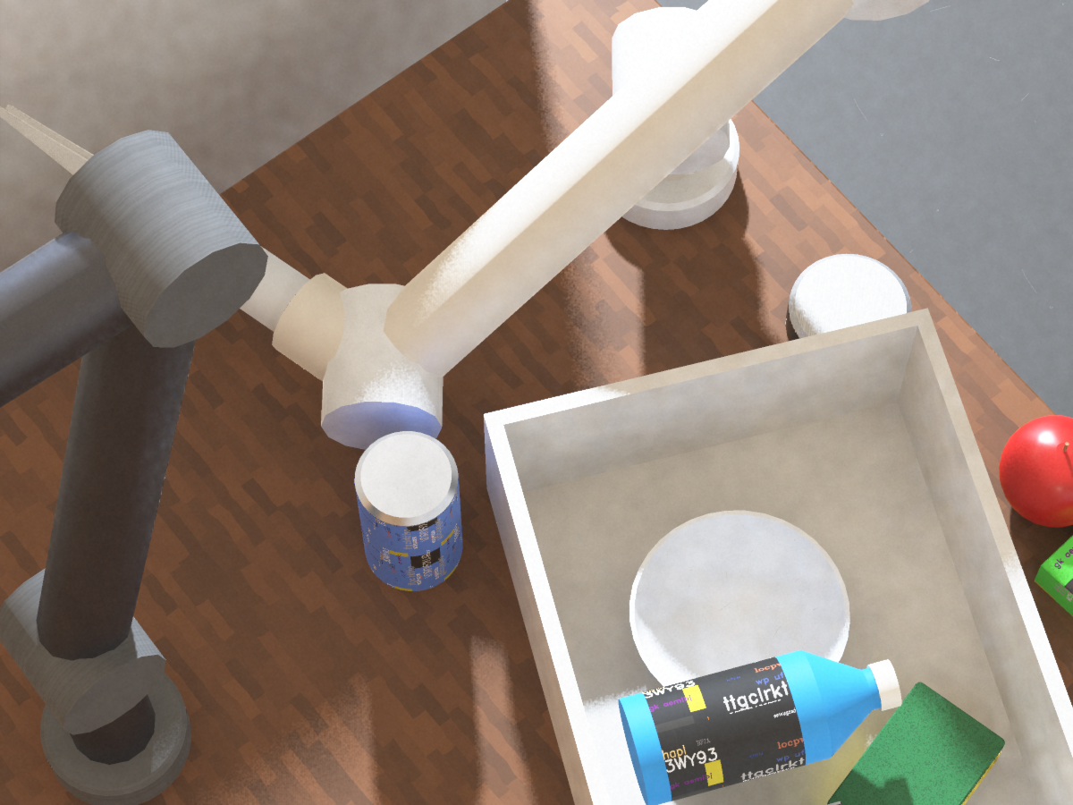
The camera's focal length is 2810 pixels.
Is the can @ (x=409, y=510) less than 1.2 m from the camera? No.
what is distance of the spot at pixel (x=632, y=629) to the camera
Answer in meters. Just the number. 1.82
I'd like the distance from the camera to the spot at pixel (x=417, y=681). Answer in meters. Just the number. 1.85
distance camera the bottle @ (x=748, y=722)
Answer in meters. Just the number. 1.72
Depth of the bowl @ (x=735, y=597) from the viewer? Answer in meters. Just the number. 1.87
